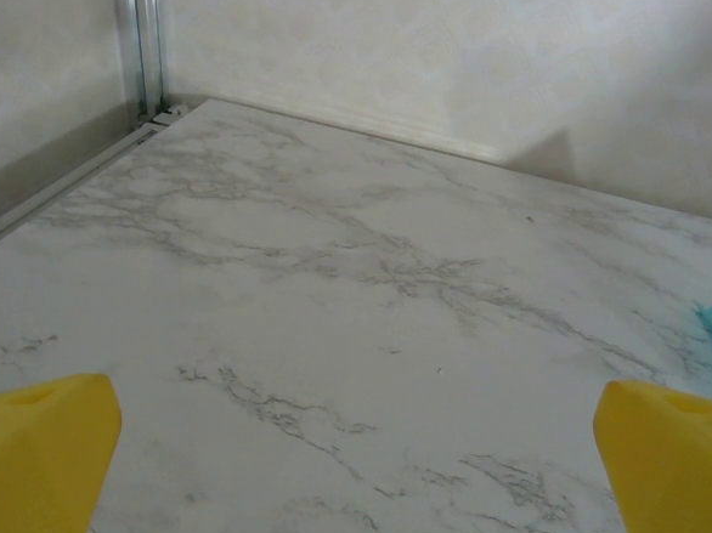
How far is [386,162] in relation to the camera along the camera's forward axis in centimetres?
44.4

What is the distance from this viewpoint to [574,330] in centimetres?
29.9

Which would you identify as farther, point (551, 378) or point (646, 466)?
point (551, 378)

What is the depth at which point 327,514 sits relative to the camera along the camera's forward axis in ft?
0.620

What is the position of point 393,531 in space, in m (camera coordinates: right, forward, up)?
(0.015, 0.188, -0.104)

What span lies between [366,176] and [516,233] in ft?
0.442

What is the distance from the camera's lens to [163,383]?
0.223 m

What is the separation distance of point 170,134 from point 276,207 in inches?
5.69

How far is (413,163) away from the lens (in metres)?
0.451

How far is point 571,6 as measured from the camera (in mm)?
389

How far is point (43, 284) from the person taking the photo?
0.257 metres

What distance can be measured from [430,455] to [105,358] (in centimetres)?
16.0

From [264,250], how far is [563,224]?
0.839 ft

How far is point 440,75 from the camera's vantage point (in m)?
0.444

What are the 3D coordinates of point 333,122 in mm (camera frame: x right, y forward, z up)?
(-24, 494, 151)

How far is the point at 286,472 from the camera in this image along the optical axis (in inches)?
7.85

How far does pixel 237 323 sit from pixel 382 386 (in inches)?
3.34

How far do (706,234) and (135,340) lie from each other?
0.476 metres

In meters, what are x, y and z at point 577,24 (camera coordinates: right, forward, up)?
(0.188, 0.396, 0.205)

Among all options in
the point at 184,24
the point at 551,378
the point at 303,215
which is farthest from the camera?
the point at 184,24

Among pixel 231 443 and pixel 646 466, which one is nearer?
pixel 646 466

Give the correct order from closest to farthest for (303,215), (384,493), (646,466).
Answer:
(646,466)
(384,493)
(303,215)

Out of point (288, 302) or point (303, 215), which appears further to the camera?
point (303, 215)
